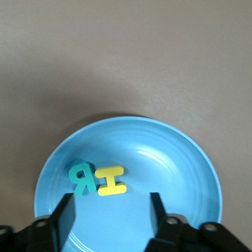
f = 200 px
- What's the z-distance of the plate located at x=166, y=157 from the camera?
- 22.4 centimetres
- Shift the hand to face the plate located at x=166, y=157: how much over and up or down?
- Right 5.7 centimetres; up 1.9 centimetres
